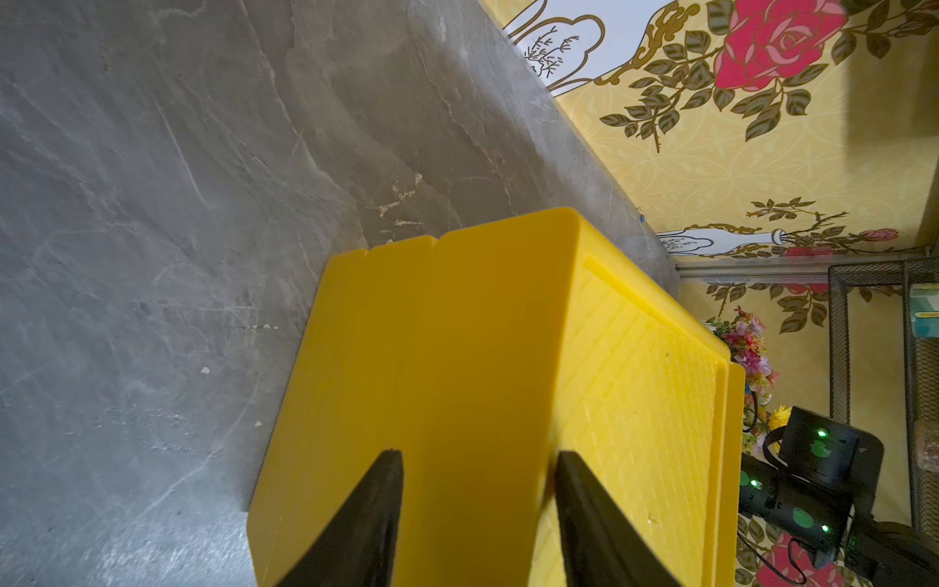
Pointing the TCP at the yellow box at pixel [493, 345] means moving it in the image up.
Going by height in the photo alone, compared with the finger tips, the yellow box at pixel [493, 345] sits higher.
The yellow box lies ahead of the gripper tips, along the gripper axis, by 2 cm.
